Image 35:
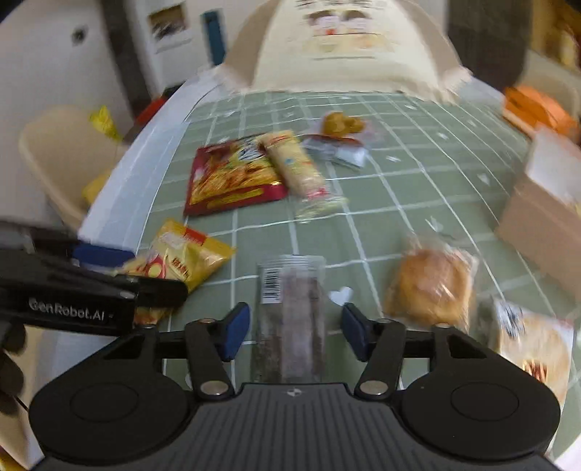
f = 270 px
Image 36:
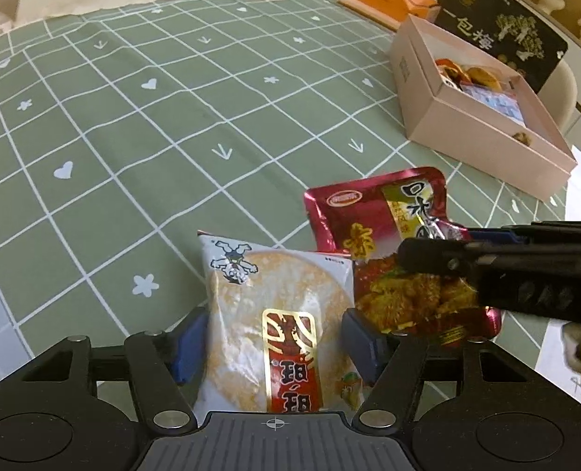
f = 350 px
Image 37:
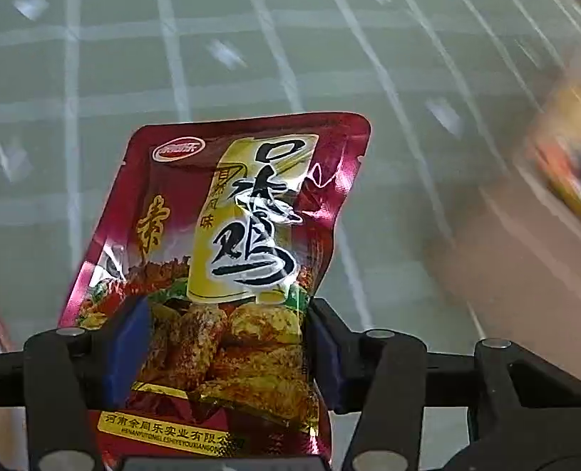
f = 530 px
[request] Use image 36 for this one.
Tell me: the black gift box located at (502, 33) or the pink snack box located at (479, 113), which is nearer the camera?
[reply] The pink snack box is nearer.
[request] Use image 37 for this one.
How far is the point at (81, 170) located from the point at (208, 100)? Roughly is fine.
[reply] About 6cm.
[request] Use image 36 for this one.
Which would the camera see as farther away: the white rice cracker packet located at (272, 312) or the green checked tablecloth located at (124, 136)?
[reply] The green checked tablecloth is the more distant one.
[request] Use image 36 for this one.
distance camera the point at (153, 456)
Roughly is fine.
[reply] It's 5cm away.
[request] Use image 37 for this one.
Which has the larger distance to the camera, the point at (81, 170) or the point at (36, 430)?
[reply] The point at (81, 170) is deeper.
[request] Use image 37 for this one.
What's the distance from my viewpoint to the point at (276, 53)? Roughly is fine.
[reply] 24cm from the camera.
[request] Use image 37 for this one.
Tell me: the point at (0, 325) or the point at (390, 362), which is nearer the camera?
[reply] Should be the point at (390, 362).
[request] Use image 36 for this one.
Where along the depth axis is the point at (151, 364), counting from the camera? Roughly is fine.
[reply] Approximately 8cm.
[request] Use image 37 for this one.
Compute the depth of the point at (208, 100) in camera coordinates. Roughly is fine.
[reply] The point at (208, 100) sits about 22cm away.
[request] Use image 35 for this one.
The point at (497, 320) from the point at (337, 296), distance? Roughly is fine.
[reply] The distance is about 11cm.
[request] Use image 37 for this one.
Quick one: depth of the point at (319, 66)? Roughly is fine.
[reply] I'd say 25cm.
